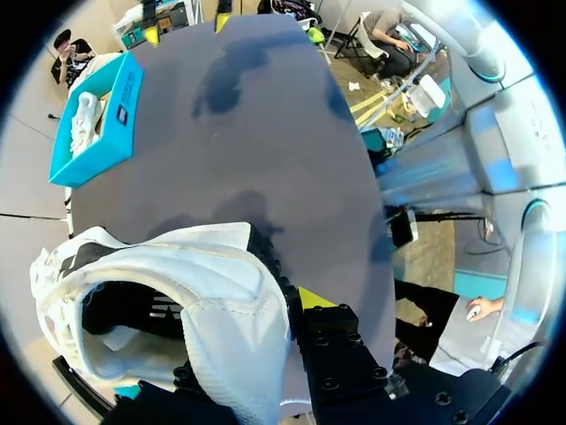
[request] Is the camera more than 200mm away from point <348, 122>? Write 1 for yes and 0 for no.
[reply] 1
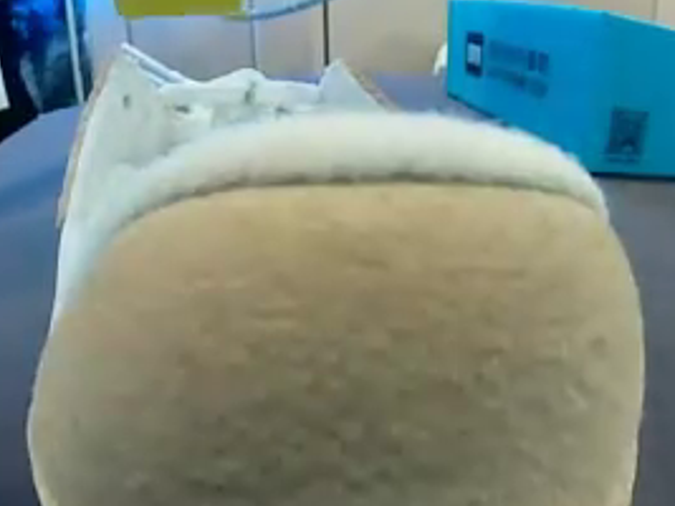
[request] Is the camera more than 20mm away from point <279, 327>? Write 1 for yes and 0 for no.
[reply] 1
